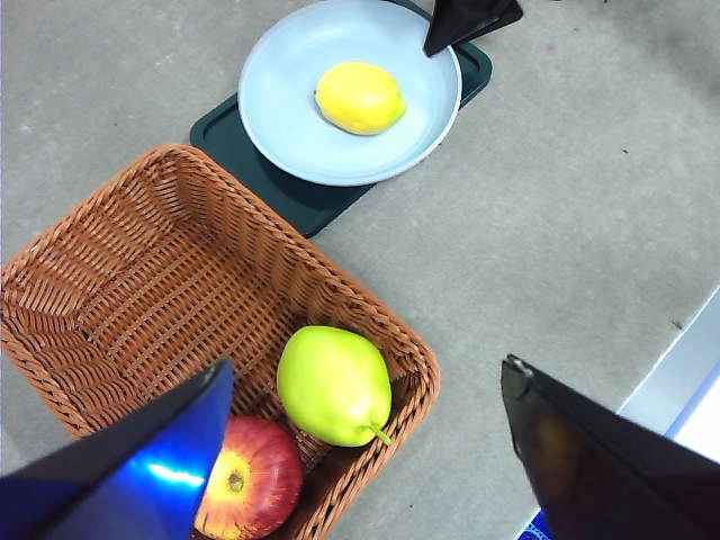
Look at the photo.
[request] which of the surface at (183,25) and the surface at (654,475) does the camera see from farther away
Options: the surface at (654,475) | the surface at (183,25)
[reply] the surface at (183,25)
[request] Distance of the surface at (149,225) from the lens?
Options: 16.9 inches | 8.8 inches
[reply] 16.9 inches
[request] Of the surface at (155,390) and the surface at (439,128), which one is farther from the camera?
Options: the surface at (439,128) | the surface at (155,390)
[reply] the surface at (439,128)
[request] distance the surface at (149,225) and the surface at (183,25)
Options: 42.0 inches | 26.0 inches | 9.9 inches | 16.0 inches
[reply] 9.9 inches
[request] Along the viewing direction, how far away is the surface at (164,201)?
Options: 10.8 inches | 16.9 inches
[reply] 16.9 inches
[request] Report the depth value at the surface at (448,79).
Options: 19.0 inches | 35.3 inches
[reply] 19.0 inches
